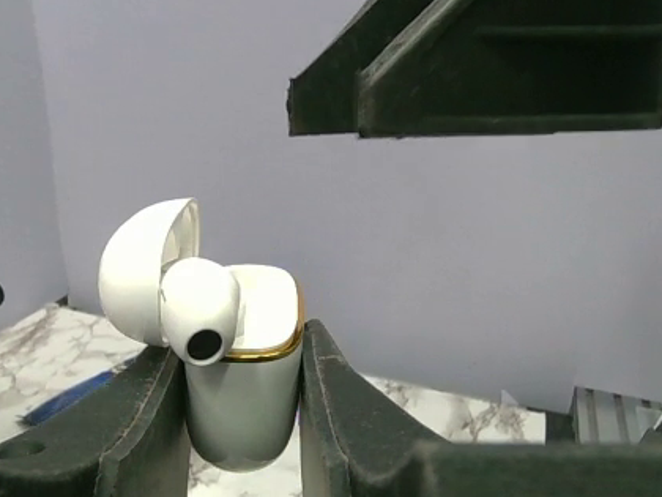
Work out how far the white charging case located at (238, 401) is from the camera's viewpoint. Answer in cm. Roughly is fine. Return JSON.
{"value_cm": 11}
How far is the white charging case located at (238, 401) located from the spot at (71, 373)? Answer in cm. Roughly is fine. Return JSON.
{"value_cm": 71}
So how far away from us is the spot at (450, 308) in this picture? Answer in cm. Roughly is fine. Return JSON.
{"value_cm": 76}
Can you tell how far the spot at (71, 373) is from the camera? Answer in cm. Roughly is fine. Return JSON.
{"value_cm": 73}
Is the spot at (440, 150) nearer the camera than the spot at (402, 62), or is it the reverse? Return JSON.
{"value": "spot at (402, 62)"}
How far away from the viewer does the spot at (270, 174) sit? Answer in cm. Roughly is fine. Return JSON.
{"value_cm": 78}
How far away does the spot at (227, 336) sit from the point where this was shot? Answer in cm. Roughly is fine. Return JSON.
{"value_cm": 10}
